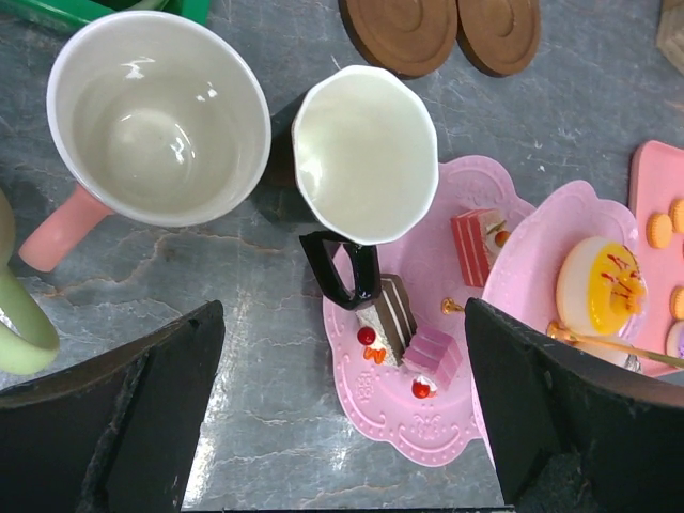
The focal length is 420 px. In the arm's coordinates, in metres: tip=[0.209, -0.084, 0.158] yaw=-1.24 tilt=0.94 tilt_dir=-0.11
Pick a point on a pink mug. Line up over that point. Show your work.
Pink mug: at (160, 117)
Where the gripper would land: (230, 279)
Gap right in the picture ~ -0.043 m
Gap up in the picture ~ 0.099 m
Picture right, in the arm's axes = (cos(yaw), sin(yaw)) = (cos(-1.24), sin(-1.24)) = (0.325, -0.946)
Picture up, in the arm's axes = (-sin(yaw), cos(yaw)) = (0.946, 0.325)
Move = gap right * picture right + gap up * picture up = -0.043 * (0.325, -0.946) + 0.099 * (0.946, 0.325) = (0.080, 0.073) m
New position = tip + move = (0.209, -0.084) + (0.080, 0.073) = (0.289, -0.011) m
Distance to move = sqrt(0.080**2 + 0.073**2) = 0.108 m
Lined up to begin with (within 0.02 m)? 0.108 >= 0.02, so no
